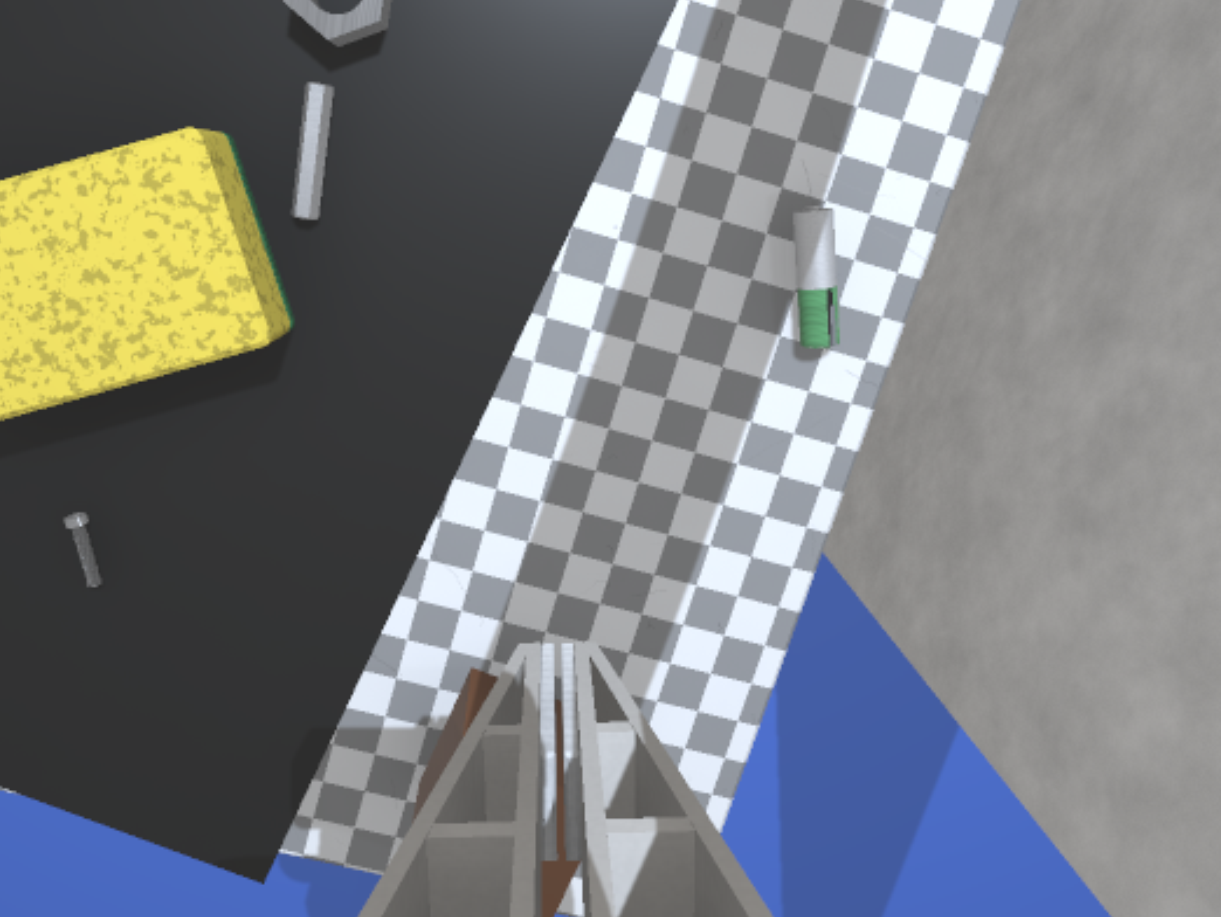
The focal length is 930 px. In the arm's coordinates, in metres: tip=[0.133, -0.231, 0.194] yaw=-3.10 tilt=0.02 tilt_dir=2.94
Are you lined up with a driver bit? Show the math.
Driver bit: at (312, 150)
Spot straight below the gripper: (538, 354)
Gap right in the image ≈ -0.078 m
Gap up in the image ≈ 0.076 m
Image right, in the arm's axes = (cos(yaw), sin(yaw)) = (cos(-3.10), sin(-3.10)) = (-0.999, -0.042)
Image up, in the arm's axes = (-sin(yaw), cos(yaw)) = (0.042, -0.999)
Move = gap right · image right + gap up · image up = -0.078 · (-0.999, -0.042) + 0.076 · (0.042, -0.999) = (0.081, -0.073) m
Goal = tip + move = (0.133, -0.231) + (0.081, -0.073) = (0.214, -0.304) m
Length of the move = √(0.081² + (-0.073)²) = 0.109 m
Lined up (within 0.02 m)? 0.109 ≥ 0.02, so no
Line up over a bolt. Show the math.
Bolt: at (83, 546)
Spot straight below the gripper: (538, 354)
Gap right in the image ≈ -0.174 m
Gap up in the image ≈ -0.068 m
Image right, in the arm's axes = (cos(yaw), sin(yaw)) = (cos(-3.10), sin(-3.10)) = (-0.999, -0.042)
Image up, in the arm's axes = (-sin(yaw), cos(yaw)) = (0.042, -0.999)
Move = gap right · image right + gap up · image up = -0.174 · (-0.999, -0.042) + (-0.068) · (0.042, -0.999) = (0.171, 0.075) m
Goal = tip + move = (0.133, -0.231) + (0.171, 0.075) = (0.304, -0.156) m
Length of the move = √(0.171² + 0.075²) = 0.187 m
Lined up already (within 0.02 m)? 0.187 ≥ 0.02, so no
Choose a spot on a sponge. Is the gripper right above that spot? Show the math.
Sponge: at (90, 277)
Spot straight below the gripper: (538, 354)
Gap right in the image ≈ -0.146 m
Gap up in the image ≈ 0.036 m
Image right, in the arm's axes = (cos(yaw), sin(yaw)) = (cos(-3.10), sin(-3.10)) = (-0.999, -0.042)
Image up, in the arm's axes = (-sin(yaw), cos(yaw)) = (0.042, -0.999)
Move = gap right · image right + gap up · image up = -0.146 · (-0.999, -0.042) + 0.036 · (0.042, -0.999) = (0.147, -0.030) m
Goal = tip + move = (0.133, -0.231) + (0.147, -0.030) = (0.280, -0.261) m
Length of the move = √(0.147² + (-0.030)²) = 0.150 m
Lined up (within 0.02 m)? 0.150 ≥ 0.02, so no
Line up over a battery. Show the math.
Battery: at (817, 277)
Spot straight below the gripper: (538, 354)
Gap right in the image ≈ 0.101 m
Gap up in the image ≈ 0.029 m
Image right, in the arm's axes = (cos(yaw), sin(yaw)) = (cos(-3.10), sin(-3.10)) = (-0.999, -0.042)
Image up, in the arm's axes = (-sin(yaw), cos(yaw)) = (0.042, -0.999)
Move = gap right · image right + gap up · image up = 0.101 · (-0.999, -0.042) + 0.029 · (0.042, -0.999) = (-0.100, -0.033) m
Goal = tip + move = (0.133, -0.231) + (-0.100, -0.033) = (0.033, -0.264) m
Length of the move = √((-0.100)² + (-0.033)²) = 0.105 m
Lined up already (within 0.02 m)? 0.105 ≥ 0.02, so no
